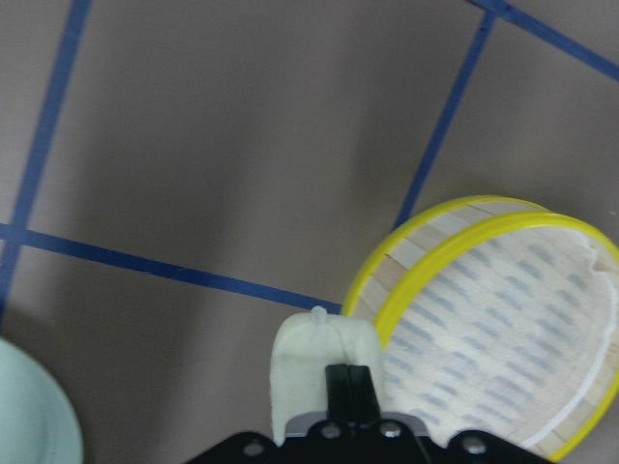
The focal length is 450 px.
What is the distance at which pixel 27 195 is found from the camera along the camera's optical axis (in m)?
0.269

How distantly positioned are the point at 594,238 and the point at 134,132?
0.313 meters

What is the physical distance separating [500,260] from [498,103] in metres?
0.115

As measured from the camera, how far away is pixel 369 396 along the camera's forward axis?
0.438 feet

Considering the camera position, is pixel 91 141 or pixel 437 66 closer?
pixel 91 141

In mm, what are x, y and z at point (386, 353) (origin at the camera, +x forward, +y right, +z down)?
(320, 53, 85)

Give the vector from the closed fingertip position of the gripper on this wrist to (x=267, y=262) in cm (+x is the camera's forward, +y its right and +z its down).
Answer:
(15.8, -4.4, -3.7)

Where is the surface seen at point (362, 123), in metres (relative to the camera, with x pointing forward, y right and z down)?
(0.309, 0.035, -0.076)

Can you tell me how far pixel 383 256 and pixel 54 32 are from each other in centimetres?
24.6

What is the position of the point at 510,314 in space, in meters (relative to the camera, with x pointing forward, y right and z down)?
(0.335, 0.148, 0.060)

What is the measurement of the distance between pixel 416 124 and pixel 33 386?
31.2 centimetres

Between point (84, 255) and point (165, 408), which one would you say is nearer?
point (84, 255)

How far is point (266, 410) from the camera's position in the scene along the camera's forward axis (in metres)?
0.349

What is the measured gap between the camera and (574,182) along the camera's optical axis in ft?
1.198

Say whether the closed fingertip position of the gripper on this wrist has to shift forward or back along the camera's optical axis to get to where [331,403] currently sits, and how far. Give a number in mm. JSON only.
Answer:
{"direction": "back", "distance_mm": 30}

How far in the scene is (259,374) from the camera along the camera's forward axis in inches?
13.36

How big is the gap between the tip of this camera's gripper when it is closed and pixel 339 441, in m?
0.051

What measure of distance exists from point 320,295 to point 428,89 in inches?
6.57

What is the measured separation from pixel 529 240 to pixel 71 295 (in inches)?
12.34

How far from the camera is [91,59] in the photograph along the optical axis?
0.851 ft

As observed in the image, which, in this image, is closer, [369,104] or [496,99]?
[369,104]

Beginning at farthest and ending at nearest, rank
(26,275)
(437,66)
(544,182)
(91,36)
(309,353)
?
(544,182), (437,66), (26,275), (91,36), (309,353)

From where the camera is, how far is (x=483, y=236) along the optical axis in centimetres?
27.5

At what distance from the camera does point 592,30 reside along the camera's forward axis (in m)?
0.334

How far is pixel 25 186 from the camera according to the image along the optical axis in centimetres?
26.8

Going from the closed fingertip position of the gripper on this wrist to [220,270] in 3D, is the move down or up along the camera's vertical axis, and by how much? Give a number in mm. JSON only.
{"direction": "up", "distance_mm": 32}

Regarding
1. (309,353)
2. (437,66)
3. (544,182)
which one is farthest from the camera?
(544,182)
